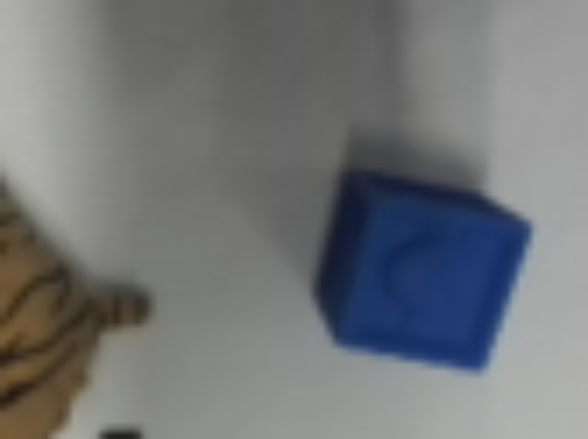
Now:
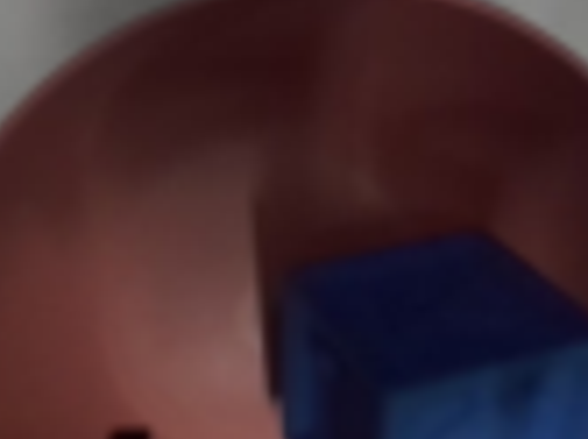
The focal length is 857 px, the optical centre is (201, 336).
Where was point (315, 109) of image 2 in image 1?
out of view
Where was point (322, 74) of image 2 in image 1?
out of view
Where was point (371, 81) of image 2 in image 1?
out of view
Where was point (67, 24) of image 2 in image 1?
out of view
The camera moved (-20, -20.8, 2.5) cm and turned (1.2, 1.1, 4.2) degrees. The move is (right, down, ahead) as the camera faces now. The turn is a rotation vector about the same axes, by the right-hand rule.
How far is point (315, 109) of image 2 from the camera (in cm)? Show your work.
Same point in image 1: out of view, so can't triangulate
Depth ≈ 21.7 cm
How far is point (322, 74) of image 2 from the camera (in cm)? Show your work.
Same point in image 1: out of view, so can't triangulate
Depth ≈ 20.7 cm
